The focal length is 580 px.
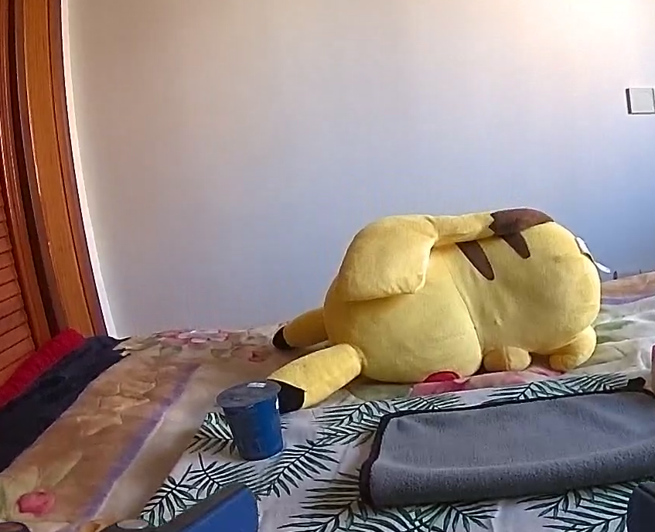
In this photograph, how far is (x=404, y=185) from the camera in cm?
176.3

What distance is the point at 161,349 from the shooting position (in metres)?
0.991

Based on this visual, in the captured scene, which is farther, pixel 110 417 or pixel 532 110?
pixel 532 110

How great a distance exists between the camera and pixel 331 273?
185.3 centimetres

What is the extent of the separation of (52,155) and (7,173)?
3.340 ft

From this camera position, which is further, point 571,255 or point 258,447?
point 571,255

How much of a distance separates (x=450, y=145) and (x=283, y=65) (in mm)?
586

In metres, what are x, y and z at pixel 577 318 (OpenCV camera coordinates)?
(0.333, 0.066, 0.719)

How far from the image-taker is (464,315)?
29.26 inches

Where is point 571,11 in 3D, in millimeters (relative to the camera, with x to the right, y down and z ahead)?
(711, -832, 1573)

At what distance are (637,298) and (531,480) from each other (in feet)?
2.152

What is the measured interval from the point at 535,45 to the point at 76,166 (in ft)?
5.154

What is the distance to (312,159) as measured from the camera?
70.70 inches

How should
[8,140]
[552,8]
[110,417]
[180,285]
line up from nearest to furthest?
[110,417] < [8,140] < [552,8] < [180,285]

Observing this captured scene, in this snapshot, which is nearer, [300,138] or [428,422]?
[428,422]

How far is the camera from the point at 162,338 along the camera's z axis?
106.4cm

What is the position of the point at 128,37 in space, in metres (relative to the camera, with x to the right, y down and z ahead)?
(-0.717, -0.803, 1.819)

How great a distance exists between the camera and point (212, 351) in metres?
0.986

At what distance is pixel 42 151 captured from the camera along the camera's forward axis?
172.9 cm

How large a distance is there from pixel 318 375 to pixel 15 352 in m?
0.536

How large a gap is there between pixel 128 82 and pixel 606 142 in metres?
1.584

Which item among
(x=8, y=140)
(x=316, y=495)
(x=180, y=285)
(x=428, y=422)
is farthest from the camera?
(x=180, y=285)

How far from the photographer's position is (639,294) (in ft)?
3.061
